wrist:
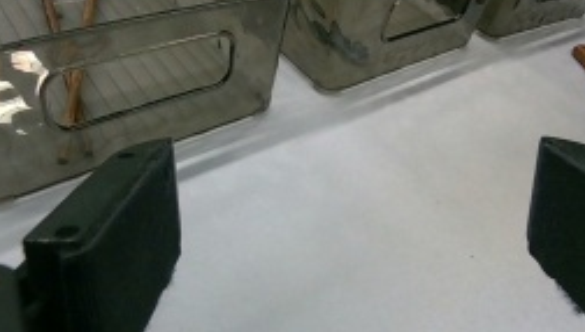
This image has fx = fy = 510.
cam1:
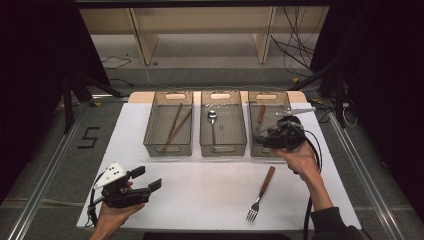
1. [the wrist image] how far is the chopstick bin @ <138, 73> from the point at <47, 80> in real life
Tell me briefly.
Just about 9.5 cm.
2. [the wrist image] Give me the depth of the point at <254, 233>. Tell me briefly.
Around 22.8 cm.
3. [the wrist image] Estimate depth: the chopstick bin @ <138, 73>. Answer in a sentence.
The camera is 28.2 cm from the chopstick bin @ <138, 73>.
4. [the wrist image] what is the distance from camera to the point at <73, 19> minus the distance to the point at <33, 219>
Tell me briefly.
By about 9.9 cm.
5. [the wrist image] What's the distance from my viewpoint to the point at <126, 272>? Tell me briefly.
Roughly 7.4 cm.
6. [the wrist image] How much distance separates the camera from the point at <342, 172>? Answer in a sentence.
It's roughly 26.3 cm from the lens.
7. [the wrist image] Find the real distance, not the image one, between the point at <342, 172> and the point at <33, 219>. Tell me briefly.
Straight line: 14.3 cm.
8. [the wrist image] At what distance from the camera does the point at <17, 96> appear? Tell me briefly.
Around 18.7 cm.
